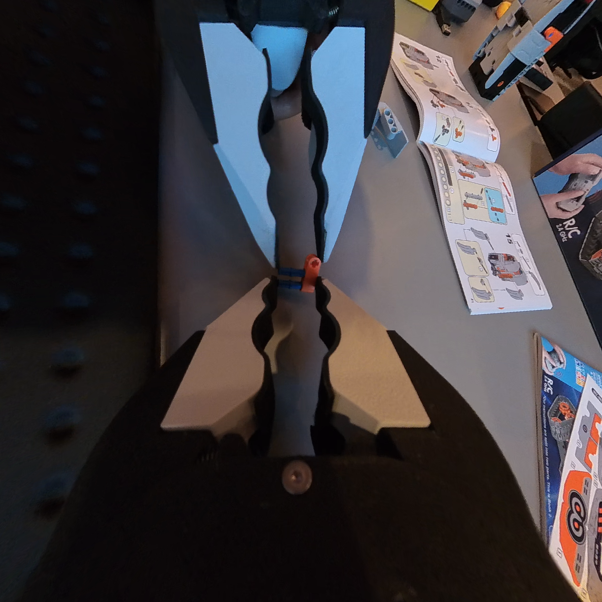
<question>whats closer to the camera pixel (327,302) or pixel (65,546)</question>
<answer>pixel (65,546)</answer>
<question>Can you tell if pixel (89,405) is closer to the camera than pixel (137,152)? Write 1 for yes and 0 for no.</question>
<answer>1</answer>
<question>Can you tell how far pixel (443,349) is from the camera? In cm, please. Digits only.</question>
<answer>19.5</answer>
<question>Give an estimate of the distance between pixel (327,302) and pixel (500,127). In cm, please. Digits only.</question>
<answer>43.2</answer>
<question>What depth would a depth sensor at the camera report for pixel (500,127)? In cm, please. Digits only.</question>
<answer>35.2</answer>
<question>Does pixel (38,37) lie beyond 8.4 cm of the camera? Write 1 for yes and 0 for no.</question>
<answer>1</answer>
